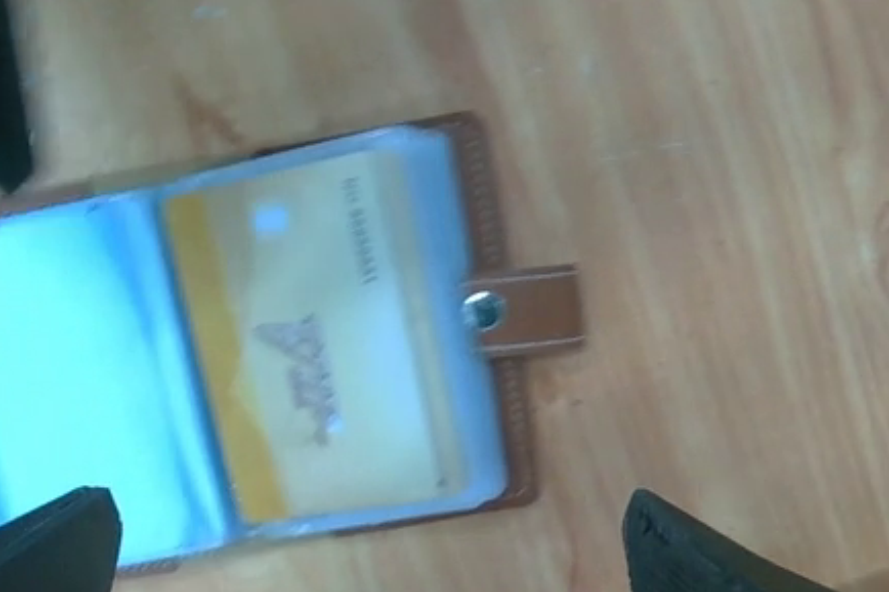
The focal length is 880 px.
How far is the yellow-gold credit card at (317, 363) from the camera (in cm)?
21.6
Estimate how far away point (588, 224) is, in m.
0.227
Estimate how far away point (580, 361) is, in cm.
23.4
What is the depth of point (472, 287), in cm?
21.7
